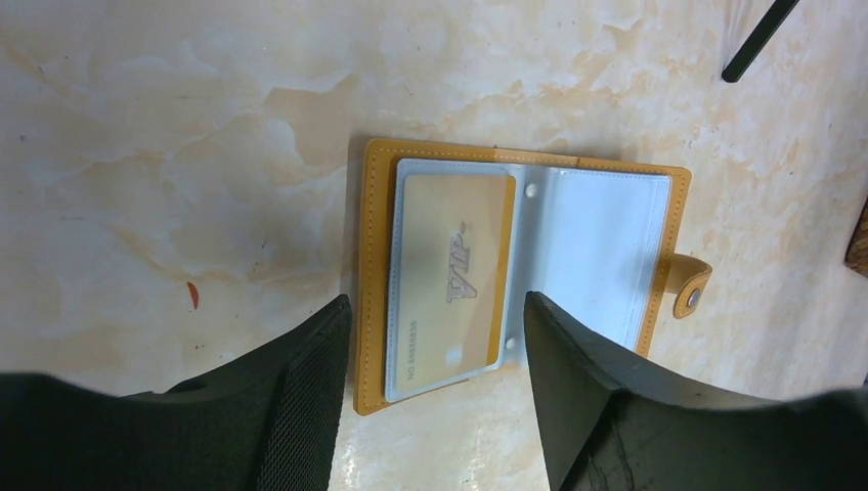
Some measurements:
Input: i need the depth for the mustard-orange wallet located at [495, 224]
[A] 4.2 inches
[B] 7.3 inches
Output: B
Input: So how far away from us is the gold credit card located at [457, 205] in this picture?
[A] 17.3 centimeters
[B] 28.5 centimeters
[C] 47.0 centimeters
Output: A
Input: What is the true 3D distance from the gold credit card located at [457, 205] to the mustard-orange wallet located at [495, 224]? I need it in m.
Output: 0.022 meters
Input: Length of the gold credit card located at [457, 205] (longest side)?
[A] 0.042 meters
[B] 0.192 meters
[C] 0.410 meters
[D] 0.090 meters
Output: D
